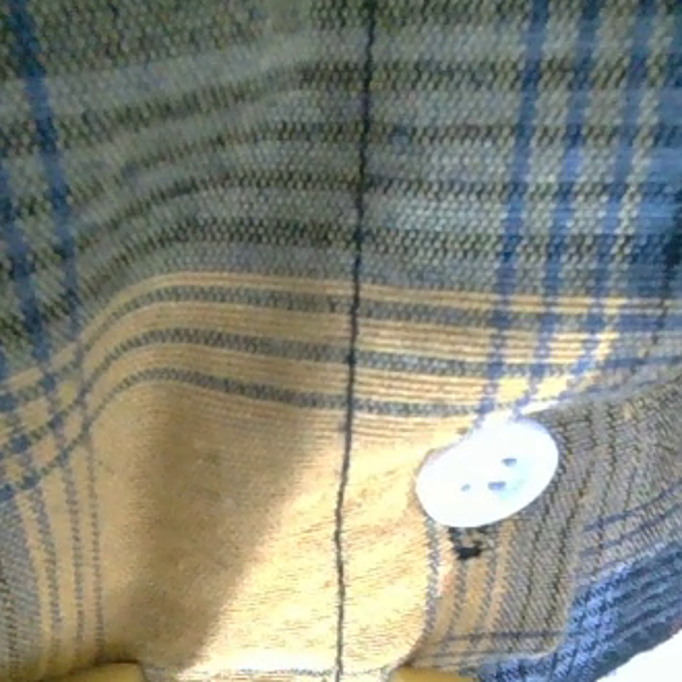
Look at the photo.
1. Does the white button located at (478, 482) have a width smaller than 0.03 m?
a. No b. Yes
b
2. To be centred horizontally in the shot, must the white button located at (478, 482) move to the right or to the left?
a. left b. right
a
